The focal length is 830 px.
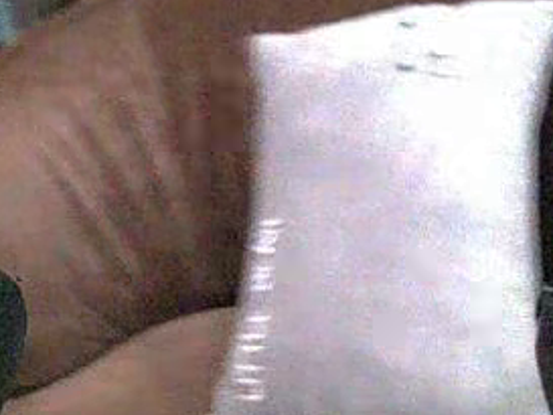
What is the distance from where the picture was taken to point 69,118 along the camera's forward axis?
33.30 inches

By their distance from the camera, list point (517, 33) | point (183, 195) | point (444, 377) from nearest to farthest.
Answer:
point (444, 377) < point (517, 33) < point (183, 195)

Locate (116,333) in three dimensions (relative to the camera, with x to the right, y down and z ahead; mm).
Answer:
(-173, 137, 886)

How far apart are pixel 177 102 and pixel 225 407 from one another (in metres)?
0.353

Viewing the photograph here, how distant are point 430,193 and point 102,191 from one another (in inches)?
14.19

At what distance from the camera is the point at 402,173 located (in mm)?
666

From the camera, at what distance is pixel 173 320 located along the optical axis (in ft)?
3.013

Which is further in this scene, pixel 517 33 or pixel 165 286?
pixel 165 286

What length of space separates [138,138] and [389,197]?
1.057 ft

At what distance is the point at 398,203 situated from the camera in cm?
65.8

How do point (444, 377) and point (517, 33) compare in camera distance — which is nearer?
point (444, 377)

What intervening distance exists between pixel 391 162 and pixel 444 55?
0.109m

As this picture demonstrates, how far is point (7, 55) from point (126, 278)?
268 millimetres

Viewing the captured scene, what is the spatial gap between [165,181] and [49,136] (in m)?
0.130

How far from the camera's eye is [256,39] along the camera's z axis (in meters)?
0.844

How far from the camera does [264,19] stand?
878 mm

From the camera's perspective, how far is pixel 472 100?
2.262 ft

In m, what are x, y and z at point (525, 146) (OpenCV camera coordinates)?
(0.204, -0.049, 0.696)

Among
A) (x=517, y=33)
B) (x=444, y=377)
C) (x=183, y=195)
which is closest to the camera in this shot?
(x=444, y=377)

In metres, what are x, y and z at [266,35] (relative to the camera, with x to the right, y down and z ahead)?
(-0.010, -0.172, 0.838)

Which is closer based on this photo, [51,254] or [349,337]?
[349,337]

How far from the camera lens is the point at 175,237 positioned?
0.898 metres

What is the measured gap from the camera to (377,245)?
2.125 feet
